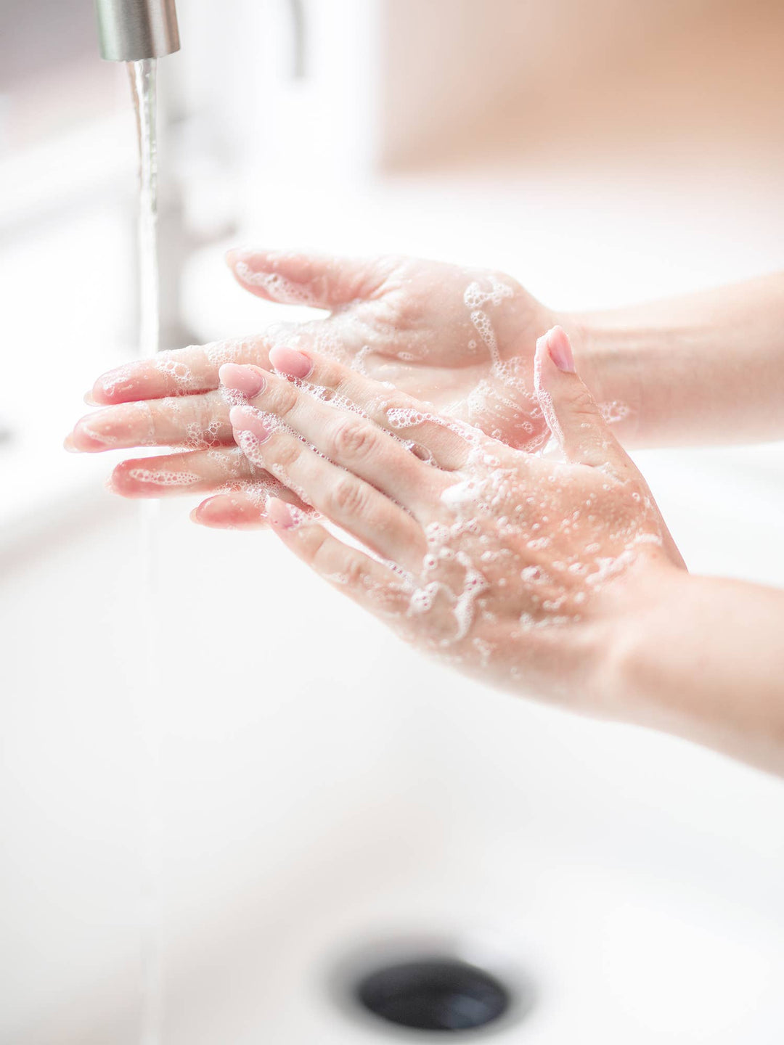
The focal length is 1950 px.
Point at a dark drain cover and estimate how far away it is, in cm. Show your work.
Location: (434, 995)
Edges: (356, 990), (510, 999)
Apparent size = √((510 - 356)² + (999 - 990)²) = 154 px
True size ≈ 6.5 cm
Distance from the camera = focal length × true size / apparent size = 1950 × 6.5 / 154 = 82.3 cm
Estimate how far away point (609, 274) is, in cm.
93.5
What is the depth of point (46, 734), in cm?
78.4
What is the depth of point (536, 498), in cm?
64.7
